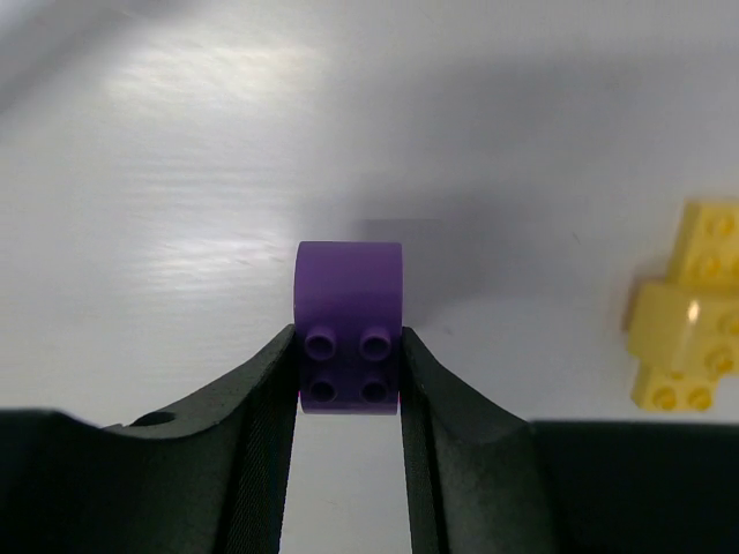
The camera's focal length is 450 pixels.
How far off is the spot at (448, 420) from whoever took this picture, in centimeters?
7.4 centimeters
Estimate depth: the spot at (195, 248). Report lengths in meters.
0.176 meters
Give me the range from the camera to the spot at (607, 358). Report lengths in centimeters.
19.6 centimeters
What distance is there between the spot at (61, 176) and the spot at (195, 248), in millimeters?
54 millimeters
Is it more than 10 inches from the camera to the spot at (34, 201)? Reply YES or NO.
NO
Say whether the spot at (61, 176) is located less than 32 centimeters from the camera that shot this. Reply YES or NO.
YES
